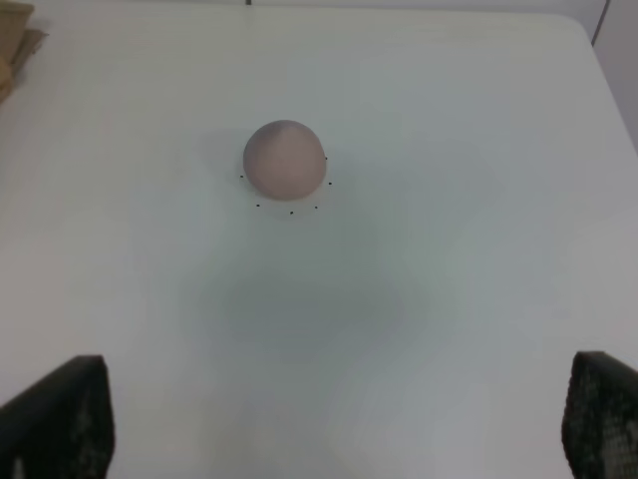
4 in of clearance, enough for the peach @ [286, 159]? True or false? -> true
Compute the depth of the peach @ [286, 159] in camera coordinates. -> 18.5 in
